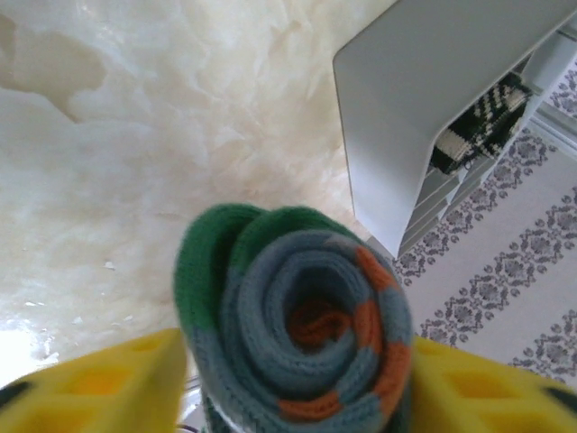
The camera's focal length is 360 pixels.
Out of point (x=560, y=179) and point (x=480, y=33), the one further from the camera is point (x=560, y=179).
The direct distance between point (x=444, y=25) and point (x=57, y=63) works out to 19 cm.
The camera is separated from point (x=65, y=336) by 24 cm.
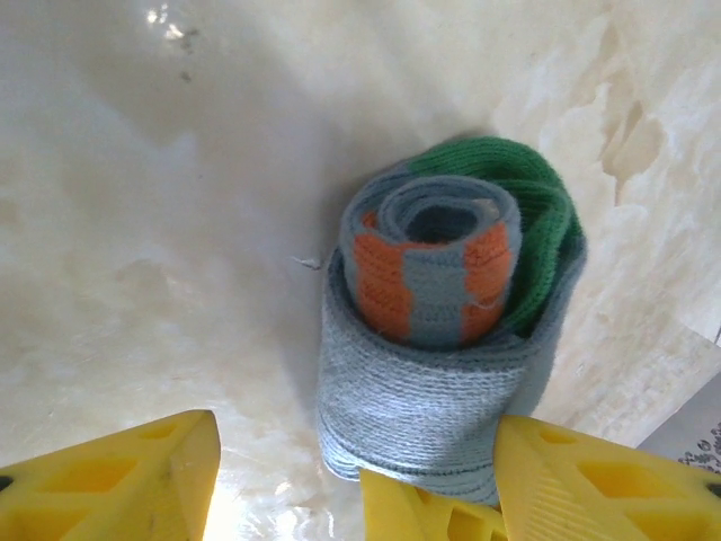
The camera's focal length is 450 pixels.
Out of point (x=693, y=343) and point (x=46, y=317), the one further from the camera is point (x=693, y=343).
The direct distance between point (x=541, y=278) and point (x=410, y=452) works out to 5 cm.
The camera is separated from point (x=410, y=452) by 11 cm.
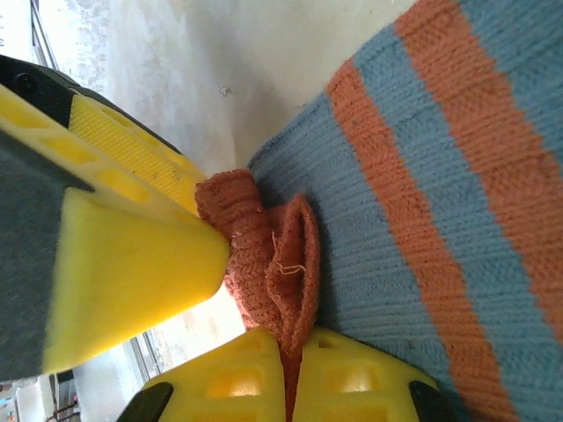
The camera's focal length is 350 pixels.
Out of point (x=265, y=294) and point (x=262, y=109), the one further from the camera is point (x=262, y=109).
The direct distance between point (x=235, y=155) and point (x=265, y=294) works out to 6 cm.
The camera is separated from point (x=148, y=180) by 11 cm.
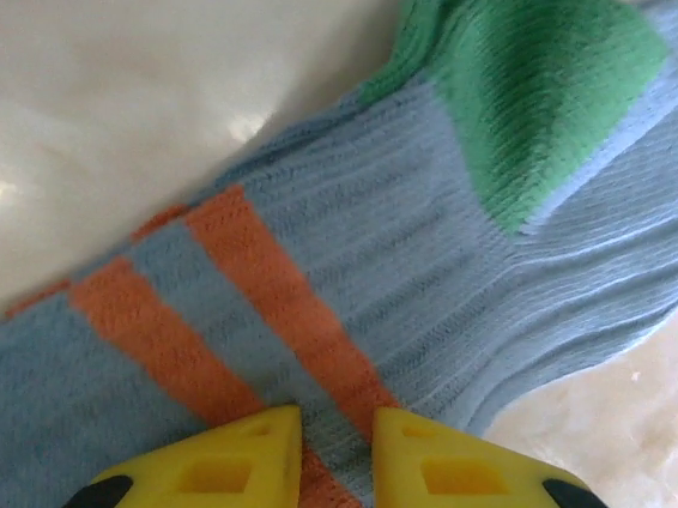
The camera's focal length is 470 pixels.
The direct distance between point (x=131, y=315) and point (x=552, y=118) works out to 8 cm.
The camera is separated from point (x=355, y=376) by 9 cm.
